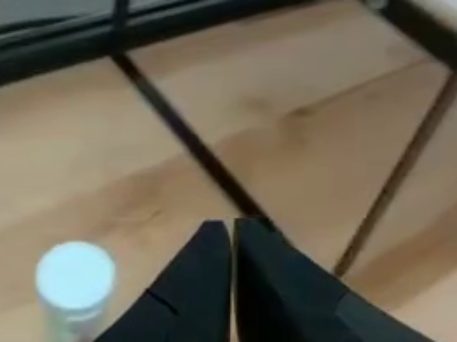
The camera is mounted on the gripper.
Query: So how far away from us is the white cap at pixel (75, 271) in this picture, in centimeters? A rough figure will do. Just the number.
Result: 19
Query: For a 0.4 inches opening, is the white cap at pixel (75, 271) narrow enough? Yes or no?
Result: No
